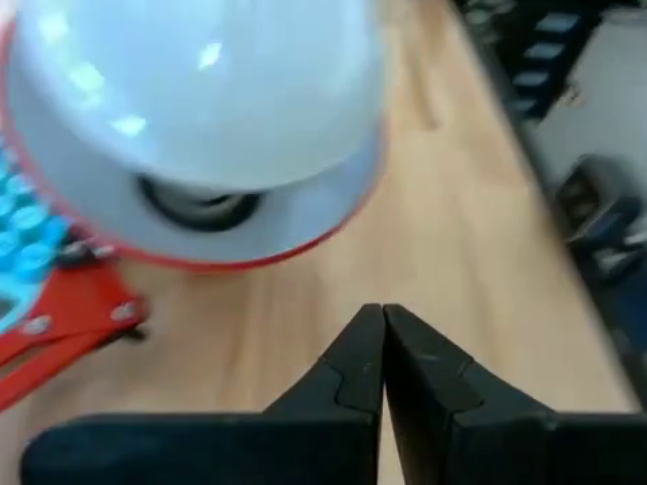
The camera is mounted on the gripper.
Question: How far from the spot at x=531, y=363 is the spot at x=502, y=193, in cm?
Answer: distance from the spot at x=502, y=193 to the spot at x=531, y=363 is roughly 13.4 centimetres

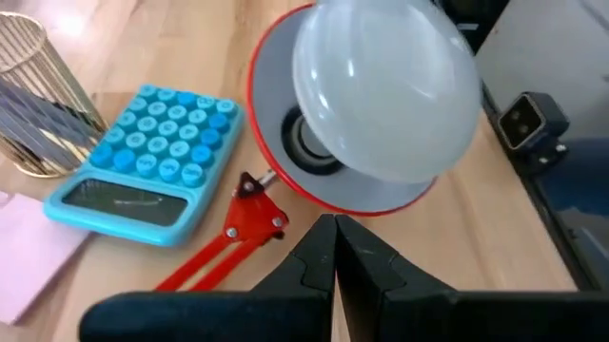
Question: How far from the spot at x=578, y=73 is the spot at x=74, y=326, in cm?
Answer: distance from the spot at x=74, y=326 to the spot at x=578, y=73 is roughly 223.5 centimetres

